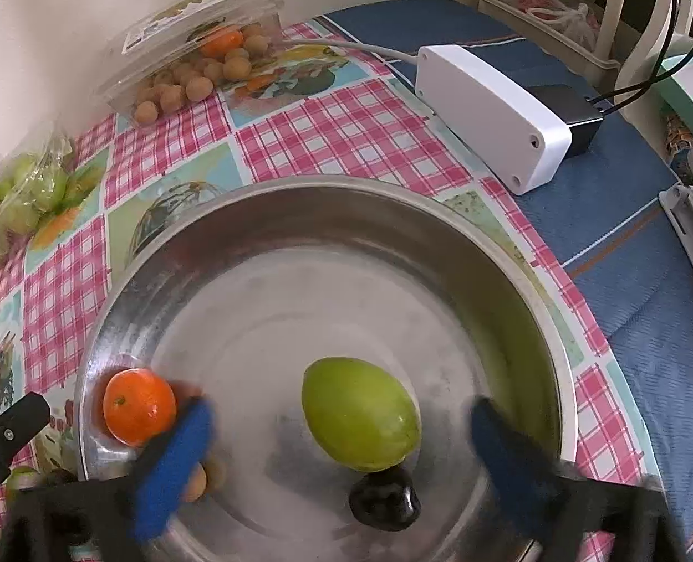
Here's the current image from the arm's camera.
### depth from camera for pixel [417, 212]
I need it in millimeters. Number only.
148

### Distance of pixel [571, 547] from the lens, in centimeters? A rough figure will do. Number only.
4

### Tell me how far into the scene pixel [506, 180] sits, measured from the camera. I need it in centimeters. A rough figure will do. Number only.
18

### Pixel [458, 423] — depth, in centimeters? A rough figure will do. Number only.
14

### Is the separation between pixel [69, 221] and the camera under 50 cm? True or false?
true

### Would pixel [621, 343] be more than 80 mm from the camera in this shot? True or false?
true

